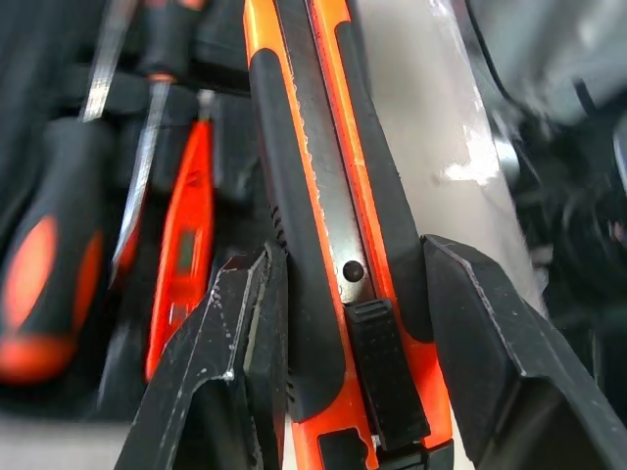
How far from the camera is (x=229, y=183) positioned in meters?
0.160

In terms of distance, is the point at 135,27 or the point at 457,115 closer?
the point at 135,27

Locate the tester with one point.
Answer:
(181, 251)

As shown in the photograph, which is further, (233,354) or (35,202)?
(35,202)

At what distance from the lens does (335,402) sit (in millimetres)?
89

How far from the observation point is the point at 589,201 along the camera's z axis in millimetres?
241

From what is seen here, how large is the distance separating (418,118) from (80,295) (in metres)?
0.196

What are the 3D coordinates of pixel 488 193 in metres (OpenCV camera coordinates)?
(0.101, -0.025, 0.226)

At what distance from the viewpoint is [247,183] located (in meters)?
0.162

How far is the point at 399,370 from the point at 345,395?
1.4cm

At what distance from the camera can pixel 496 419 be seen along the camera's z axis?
0.063 meters

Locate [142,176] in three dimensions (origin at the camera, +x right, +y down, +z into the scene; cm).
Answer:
(-6.8, -2.3, 15.0)

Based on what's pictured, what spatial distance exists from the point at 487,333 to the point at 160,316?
0.103 meters

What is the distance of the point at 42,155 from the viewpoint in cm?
13.6

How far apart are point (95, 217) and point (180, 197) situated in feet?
0.101

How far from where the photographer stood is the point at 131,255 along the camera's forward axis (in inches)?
5.50

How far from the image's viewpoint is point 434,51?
0.861 ft

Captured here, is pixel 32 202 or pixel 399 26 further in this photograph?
pixel 399 26
